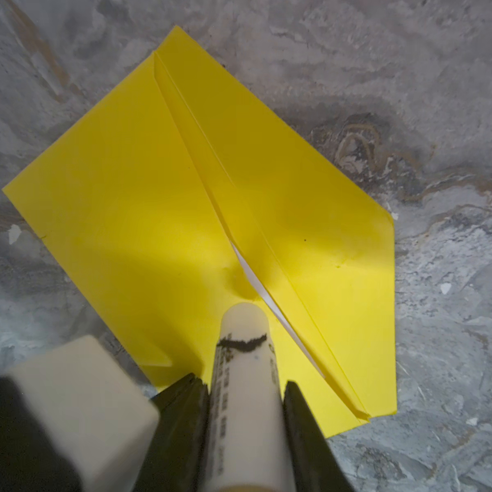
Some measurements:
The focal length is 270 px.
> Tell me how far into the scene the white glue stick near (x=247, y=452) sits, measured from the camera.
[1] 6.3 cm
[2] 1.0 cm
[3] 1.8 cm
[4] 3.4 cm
[1]
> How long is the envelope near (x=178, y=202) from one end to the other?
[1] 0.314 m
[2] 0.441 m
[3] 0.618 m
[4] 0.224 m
[4]
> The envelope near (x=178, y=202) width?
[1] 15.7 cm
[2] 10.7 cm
[1]
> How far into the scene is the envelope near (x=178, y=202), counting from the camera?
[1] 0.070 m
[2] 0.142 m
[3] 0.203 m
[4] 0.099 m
[2]
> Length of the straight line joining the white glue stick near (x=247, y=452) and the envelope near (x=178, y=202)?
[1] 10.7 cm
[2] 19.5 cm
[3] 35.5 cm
[1]
